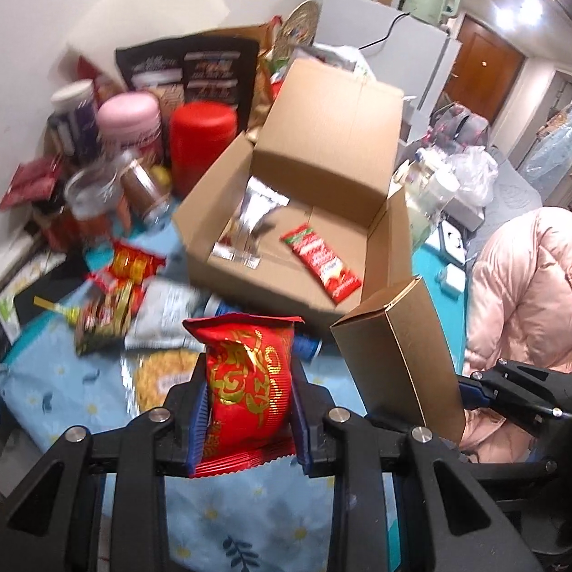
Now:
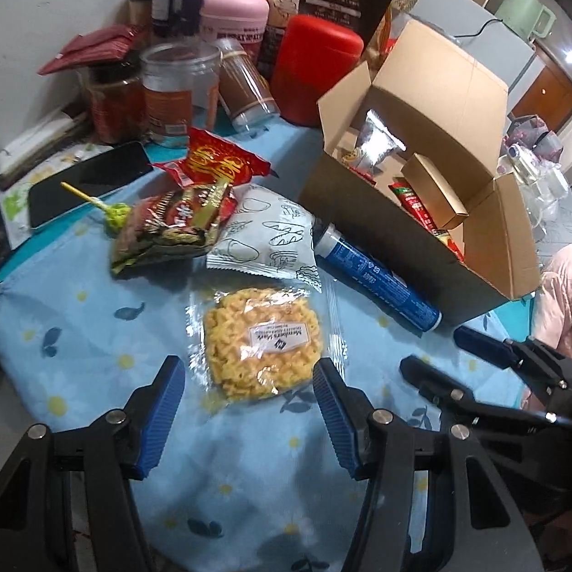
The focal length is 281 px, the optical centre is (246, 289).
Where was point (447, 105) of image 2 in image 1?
[330, 142]
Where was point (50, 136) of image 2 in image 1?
[19, 254]
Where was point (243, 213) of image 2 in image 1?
[145, 304]
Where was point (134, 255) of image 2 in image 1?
[85, 342]
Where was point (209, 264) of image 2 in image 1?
[126, 345]
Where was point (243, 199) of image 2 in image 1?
[147, 291]
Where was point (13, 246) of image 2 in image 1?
[11, 341]
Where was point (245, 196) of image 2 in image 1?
[148, 288]
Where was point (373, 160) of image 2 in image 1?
[251, 227]
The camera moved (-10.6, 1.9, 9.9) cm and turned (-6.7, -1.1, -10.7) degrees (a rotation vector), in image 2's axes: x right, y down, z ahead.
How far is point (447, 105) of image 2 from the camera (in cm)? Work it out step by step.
Match in image 1: (330, 142)
Lens distortion: too large to triangulate
Depth ~ 26.4 cm
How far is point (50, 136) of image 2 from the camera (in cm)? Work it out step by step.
Match in image 1: (19, 254)
Lens distortion: too large to triangulate
Depth ~ 23.6 cm
